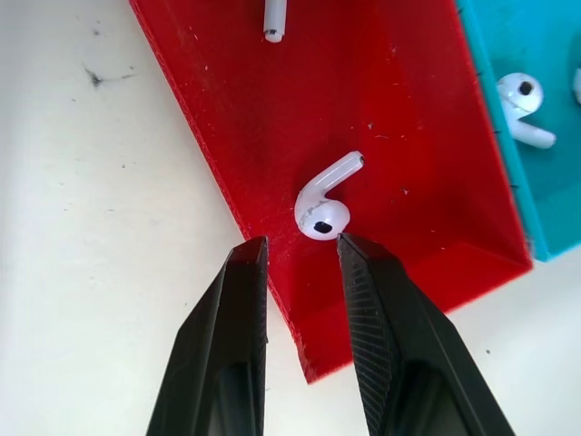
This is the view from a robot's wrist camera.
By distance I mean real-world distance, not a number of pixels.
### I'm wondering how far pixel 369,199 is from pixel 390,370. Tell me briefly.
The distance of pixel 390,370 from pixel 369,199 is about 8.6 cm.

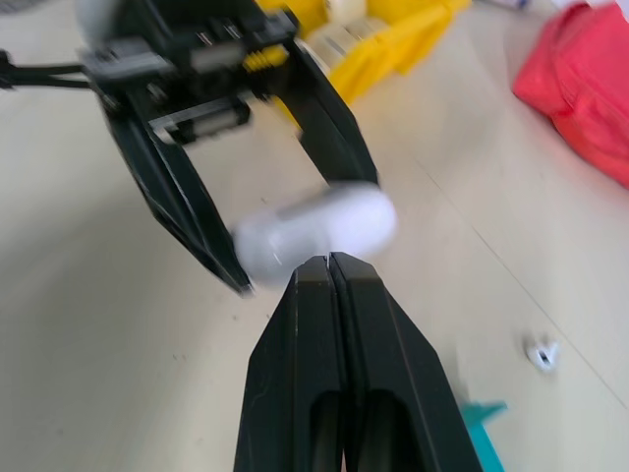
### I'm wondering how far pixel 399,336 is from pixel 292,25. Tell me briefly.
The distance of pixel 292,25 from pixel 399,336 is about 13.1 cm.

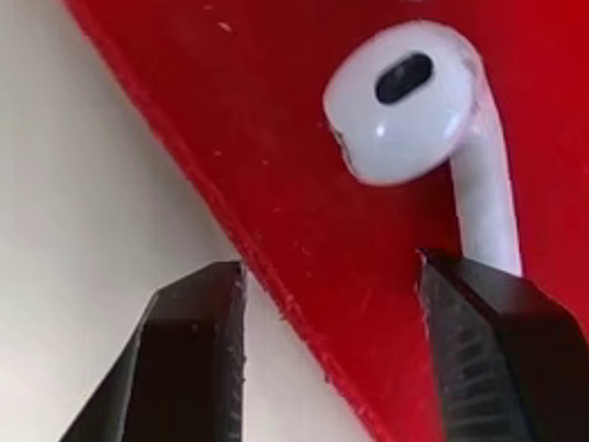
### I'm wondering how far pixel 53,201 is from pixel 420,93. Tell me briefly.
The distance of pixel 420,93 from pixel 53,201 is about 4.7 cm.

